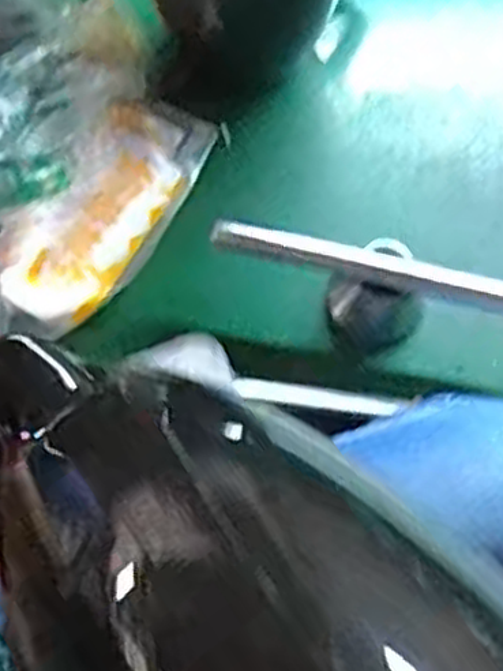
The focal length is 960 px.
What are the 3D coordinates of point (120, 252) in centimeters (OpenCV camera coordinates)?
(-7.9, -5.0, 58.6)

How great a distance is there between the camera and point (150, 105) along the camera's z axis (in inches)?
23.21

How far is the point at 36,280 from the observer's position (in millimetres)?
572

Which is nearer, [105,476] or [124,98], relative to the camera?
[105,476]

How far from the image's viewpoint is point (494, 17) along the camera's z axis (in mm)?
667

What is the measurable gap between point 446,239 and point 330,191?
0.083 meters

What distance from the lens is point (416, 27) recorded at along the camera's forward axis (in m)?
0.656

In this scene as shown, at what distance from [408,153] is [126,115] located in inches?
7.49

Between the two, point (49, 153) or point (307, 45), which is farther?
point (307, 45)

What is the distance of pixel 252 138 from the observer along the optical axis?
25.06 inches

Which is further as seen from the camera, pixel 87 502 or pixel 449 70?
pixel 449 70

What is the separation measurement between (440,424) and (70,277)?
0.768 feet

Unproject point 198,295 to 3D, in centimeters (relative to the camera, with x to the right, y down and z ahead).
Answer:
(-3.3, -2.5, 60.4)

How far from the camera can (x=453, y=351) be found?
0.598 metres

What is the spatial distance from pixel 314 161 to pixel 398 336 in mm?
131

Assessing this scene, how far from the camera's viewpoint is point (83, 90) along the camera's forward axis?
0.555 m

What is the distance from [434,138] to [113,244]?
0.229 metres

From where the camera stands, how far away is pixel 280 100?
25.02 inches

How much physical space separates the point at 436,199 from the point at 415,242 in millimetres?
33

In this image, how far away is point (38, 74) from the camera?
0.548 m

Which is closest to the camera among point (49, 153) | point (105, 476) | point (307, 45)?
point (105, 476)

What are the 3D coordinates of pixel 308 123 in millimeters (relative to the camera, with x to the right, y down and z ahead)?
(39, -142, 637)

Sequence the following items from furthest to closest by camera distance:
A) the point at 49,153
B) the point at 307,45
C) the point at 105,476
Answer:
1. the point at 307,45
2. the point at 49,153
3. the point at 105,476
